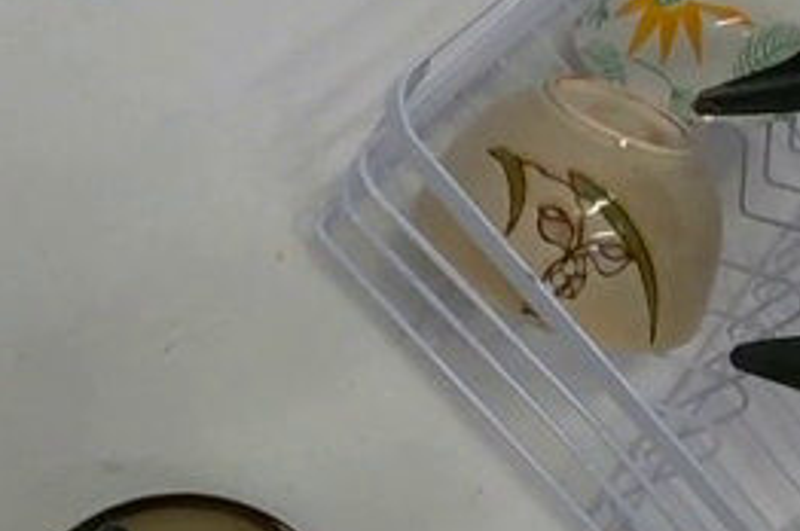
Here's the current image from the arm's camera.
Q: Would the beige bowl seen at (x=587, y=178) be narrow enough to fit between fingers spread 13 cm apart?
A: yes
Q: Does the beige bowl seen at (x=587, y=178) need to be pushed right or left to be horizontally centred in the photo?
A: left
